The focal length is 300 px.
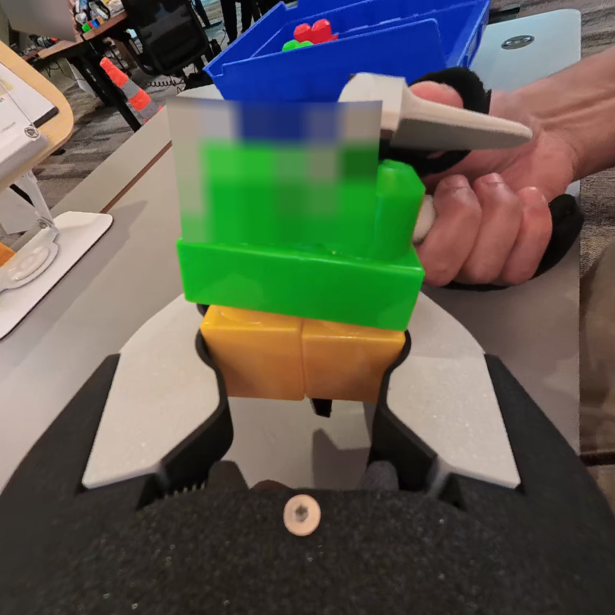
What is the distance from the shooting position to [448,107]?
0.085m

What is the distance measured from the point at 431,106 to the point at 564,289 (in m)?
0.181

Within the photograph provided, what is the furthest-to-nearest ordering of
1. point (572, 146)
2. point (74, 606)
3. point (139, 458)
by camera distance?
point (572, 146)
point (139, 458)
point (74, 606)

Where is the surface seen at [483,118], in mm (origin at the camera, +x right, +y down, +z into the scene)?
(51, -55, 87)

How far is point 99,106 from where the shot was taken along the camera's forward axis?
13.469 ft

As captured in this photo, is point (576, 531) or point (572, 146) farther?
point (572, 146)

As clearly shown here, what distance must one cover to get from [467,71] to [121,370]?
0.171 meters

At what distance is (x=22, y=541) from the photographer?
49 millimetres

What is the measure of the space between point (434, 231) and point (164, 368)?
5.28 inches

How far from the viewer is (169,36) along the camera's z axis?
87.22 inches

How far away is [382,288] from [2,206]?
2494 mm

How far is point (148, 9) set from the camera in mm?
2062

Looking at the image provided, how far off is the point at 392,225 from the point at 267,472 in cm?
17.5

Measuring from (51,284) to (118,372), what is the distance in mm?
421

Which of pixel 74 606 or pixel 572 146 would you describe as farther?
pixel 572 146

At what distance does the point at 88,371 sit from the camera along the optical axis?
0.286 meters

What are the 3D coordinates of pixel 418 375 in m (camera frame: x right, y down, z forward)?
(0.029, 0.018, 0.080)

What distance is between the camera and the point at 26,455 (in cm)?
6.2

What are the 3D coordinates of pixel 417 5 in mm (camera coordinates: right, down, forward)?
(144, -394, 390)

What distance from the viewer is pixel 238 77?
364mm

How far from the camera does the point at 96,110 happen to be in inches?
158.90

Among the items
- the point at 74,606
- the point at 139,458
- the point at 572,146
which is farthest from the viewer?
the point at 572,146
